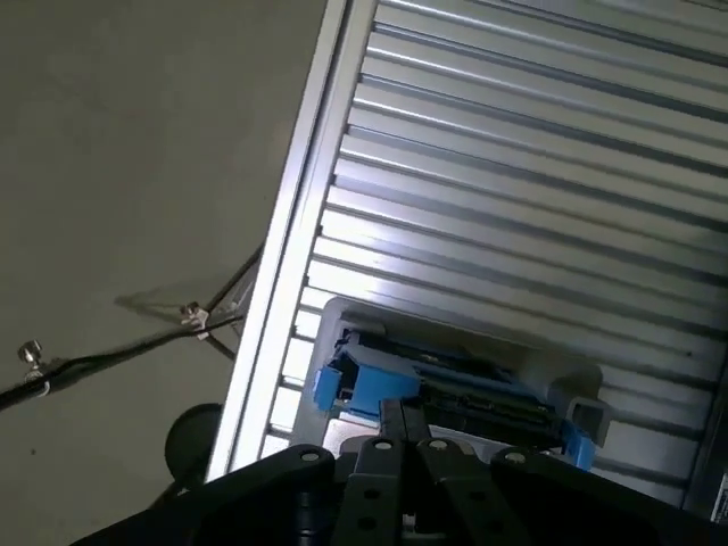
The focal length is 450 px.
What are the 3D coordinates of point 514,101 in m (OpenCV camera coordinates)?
(0.115, -0.135, 0.341)

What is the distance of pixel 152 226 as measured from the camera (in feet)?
3.776

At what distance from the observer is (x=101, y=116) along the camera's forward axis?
3.806 feet

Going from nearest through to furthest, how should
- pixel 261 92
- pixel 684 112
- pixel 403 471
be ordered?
pixel 403 471, pixel 684 112, pixel 261 92

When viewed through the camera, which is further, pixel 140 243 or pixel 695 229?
pixel 140 243

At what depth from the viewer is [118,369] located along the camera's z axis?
1.150 m

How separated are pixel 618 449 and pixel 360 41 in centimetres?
37.1

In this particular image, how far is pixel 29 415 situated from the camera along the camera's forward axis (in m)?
1.157

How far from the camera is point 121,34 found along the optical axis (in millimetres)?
1158

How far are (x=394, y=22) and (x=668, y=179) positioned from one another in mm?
241

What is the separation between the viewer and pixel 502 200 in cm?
34.2

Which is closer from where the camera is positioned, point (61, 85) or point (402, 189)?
point (402, 189)

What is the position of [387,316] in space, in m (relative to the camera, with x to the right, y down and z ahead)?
(0.018, 0.028, 0.340)

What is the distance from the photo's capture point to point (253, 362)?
13.61 inches

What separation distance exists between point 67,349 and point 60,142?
0.541 metres

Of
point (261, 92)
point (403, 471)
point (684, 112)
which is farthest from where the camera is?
point (261, 92)

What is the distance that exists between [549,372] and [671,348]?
0.314 feet

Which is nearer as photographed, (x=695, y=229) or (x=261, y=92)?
(x=695, y=229)

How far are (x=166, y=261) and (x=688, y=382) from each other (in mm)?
1111

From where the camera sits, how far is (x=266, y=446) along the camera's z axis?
0.341m

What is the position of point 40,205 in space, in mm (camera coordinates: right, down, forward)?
(-846, -194, 1167)

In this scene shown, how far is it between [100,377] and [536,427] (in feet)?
4.045

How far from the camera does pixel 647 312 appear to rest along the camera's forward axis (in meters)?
0.340
